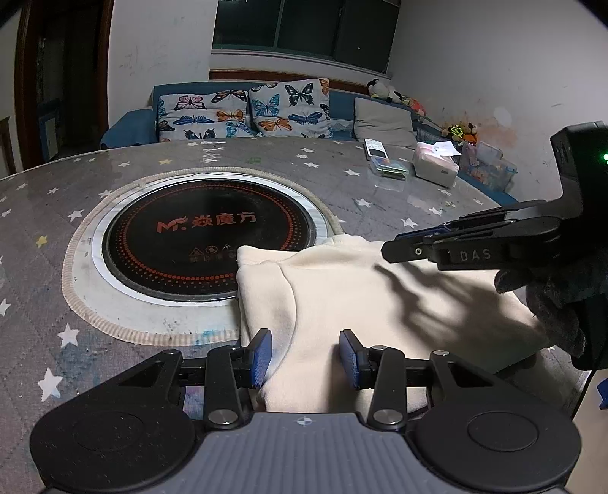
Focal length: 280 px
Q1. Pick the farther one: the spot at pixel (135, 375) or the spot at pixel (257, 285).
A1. The spot at pixel (257, 285)

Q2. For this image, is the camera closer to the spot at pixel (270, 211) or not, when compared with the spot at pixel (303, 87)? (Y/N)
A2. Y

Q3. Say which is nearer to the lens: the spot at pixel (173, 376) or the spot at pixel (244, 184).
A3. The spot at pixel (173, 376)

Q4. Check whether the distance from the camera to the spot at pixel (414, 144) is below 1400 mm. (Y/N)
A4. N

